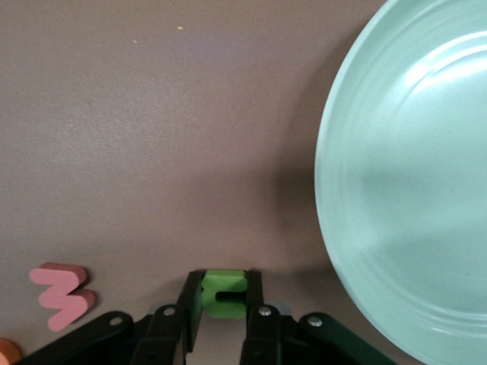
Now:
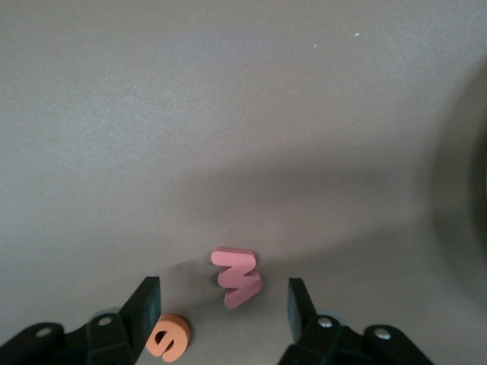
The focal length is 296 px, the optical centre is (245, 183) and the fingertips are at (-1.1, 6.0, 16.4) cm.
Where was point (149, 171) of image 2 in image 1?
out of view
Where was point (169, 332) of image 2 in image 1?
out of view
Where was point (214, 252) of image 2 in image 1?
[35, 268]
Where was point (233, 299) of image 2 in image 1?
[58, 321]
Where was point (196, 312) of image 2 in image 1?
[26, 336]
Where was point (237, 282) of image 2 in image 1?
[60, 302]
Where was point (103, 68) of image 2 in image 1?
out of view
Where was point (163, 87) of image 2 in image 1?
out of view
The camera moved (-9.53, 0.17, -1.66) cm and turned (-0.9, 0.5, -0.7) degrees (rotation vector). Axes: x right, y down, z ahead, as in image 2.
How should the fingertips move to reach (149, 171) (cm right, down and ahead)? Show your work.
In image 1: out of view, so can't triangulate
Depth by eye ≈ 17.2 cm
Right of the camera = (x - centre x) · depth / focal length = (149 - 245) · 17.2 / 296 = -5.6 cm
Down from the camera = (y - centre y) · depth / focal length = (171 - 183) · 17.2 / 296 = -0.7 cm
From the fingertips = (right, down, depth) - fingertips = (-5.6, -0.7, 17.2) - (-1.1, 6.0, 16.4) = (-4.5, -6.7, 0.8) cm
Between the fingers? no
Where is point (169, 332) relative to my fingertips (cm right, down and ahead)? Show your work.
In image 1: out of view, so can't triangulate
Depth by eye ≈ 17.5 cm
Right of the camera = (x - centre x) · depth / focal length = (169 - 245) · 17.5 / 296 = -4.5 cm
Down from the camera = (y - centre y) · depth / focal length = (332 - 183) · 17.5 / 296 = 8.8 cm
From the fingertips = (right, down, depth) - fingertips = (-4.5, 8.8, 17.5) - (-1.1, 6.0, 16.4) = (-3.4, 2.8, 1.1) cm
Between the fingers? no
